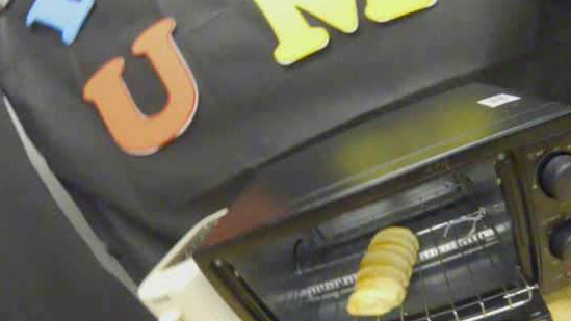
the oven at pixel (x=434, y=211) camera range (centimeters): 37.9
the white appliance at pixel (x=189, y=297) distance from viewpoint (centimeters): 31.6
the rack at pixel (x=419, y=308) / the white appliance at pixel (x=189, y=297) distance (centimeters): 22.9
